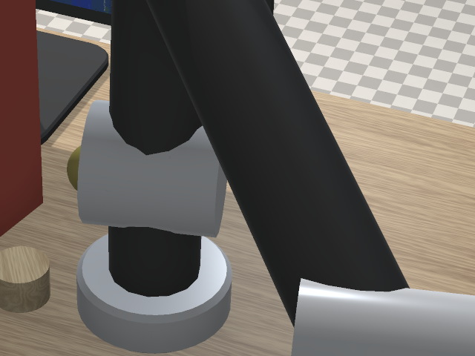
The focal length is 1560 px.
[request] In terms of distance from the camera, by what margin does the surface at [337, 79] exceed the surface at [165, 223], in metres?
[reply] 1.719 m.
[request] In terms of distance from the camera, by what margin does the surface at [261, 10] exceed the surface at [315, 337], in metres?
[reply] 0.124 m.
[request] In terms of distance from the camera, by what margin does the surface at [153, 151] exceed the surface at [390, 268], in metres?
[reply] 0.190 m.
[request] How far does the cylinder at pixel [24, 279] sit from the surface at [390, 268], in metres?
[reply] 0.360 m.
[request] Could you tell me how far apart the surface at [177, 174] and the surface at [315, 337] really are, in metres?
[reply] 0.255 m.
[request] How far apart, point to point, are the surface at [337, 79] and the surface at [153, 151], in metres?
[reply] 1.759 m.
